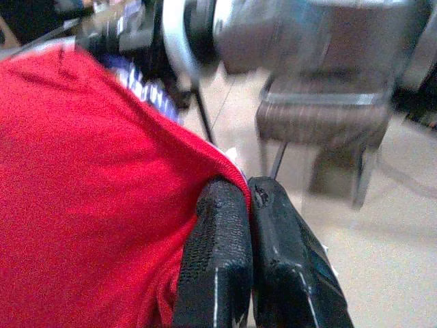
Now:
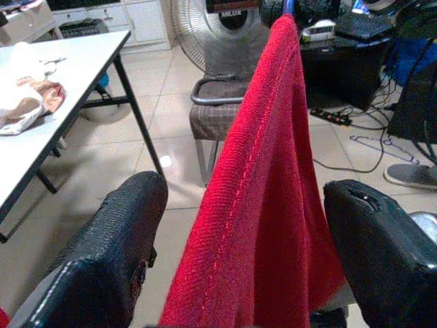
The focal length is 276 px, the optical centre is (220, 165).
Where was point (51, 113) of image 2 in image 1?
hidden
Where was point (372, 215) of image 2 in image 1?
on the gripper
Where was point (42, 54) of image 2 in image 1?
hidden
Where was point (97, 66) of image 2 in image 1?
hidden
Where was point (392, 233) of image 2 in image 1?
on the gripper
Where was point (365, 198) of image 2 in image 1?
on the gripper
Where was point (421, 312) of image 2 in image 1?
on the gripper
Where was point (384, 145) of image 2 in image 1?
out of view
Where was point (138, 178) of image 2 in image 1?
on the gripper
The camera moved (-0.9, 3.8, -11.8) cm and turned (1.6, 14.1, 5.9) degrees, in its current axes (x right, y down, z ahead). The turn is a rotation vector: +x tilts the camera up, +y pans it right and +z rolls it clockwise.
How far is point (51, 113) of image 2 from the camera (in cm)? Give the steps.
In image 1: hidden, so can't triangulate
Depth ≈ 57.1 cm
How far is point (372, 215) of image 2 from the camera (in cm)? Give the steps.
In image 1: it moves with the camera, so can't triangulate
Depth ≈ 7.3 cm
